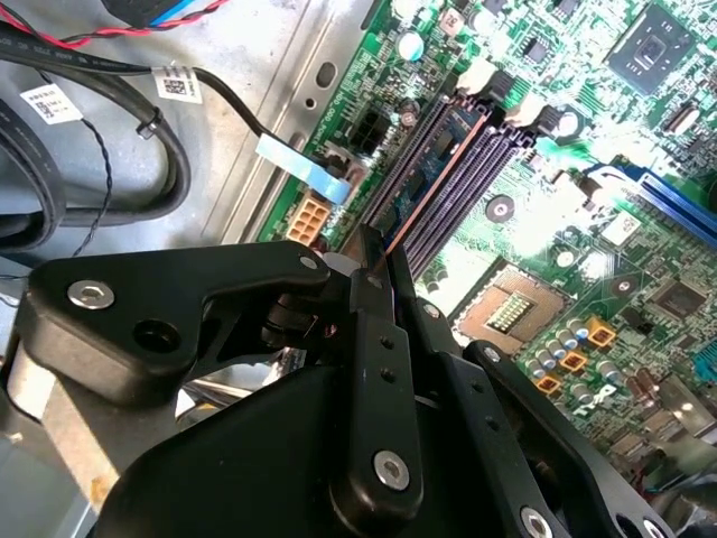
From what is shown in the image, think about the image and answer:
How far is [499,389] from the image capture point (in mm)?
106

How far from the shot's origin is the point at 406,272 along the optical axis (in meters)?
0.142

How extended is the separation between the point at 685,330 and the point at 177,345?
0.242m

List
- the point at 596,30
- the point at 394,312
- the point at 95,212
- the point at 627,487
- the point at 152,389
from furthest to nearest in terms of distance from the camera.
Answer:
the point at 95,212 > the point at 596,30 > the point at 394,312 > the point at 627,487 > the point at 152,389

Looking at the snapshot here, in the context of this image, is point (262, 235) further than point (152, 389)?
Yes

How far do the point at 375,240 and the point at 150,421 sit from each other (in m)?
0.100

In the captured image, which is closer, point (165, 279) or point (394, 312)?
point (165, 279)

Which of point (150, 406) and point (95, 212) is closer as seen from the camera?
point (150, 406)

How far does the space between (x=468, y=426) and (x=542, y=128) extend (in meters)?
0.106

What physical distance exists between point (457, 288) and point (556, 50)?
10.0 cm

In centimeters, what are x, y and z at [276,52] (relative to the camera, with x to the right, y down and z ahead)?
(-3.0, -8.0, 16.2)

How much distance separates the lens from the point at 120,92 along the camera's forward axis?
148 mm

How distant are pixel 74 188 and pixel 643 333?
26.0cm

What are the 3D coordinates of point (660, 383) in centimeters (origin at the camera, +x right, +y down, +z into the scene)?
(16.1, 6.1, 23.2)

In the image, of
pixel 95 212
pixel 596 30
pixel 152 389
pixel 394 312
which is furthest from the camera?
pixel 95 212

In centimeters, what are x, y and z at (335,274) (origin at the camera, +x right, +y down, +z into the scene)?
(-0.6, 0.2, 12.4)

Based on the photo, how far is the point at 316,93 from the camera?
0.165 meters

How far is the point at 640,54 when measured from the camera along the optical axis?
0.152 metres

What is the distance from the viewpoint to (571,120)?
0.162 m

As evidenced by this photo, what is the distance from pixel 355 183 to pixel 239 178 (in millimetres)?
54

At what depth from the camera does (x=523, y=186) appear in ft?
0.577

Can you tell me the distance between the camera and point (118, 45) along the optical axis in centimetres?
15.8

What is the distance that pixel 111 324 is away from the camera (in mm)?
66
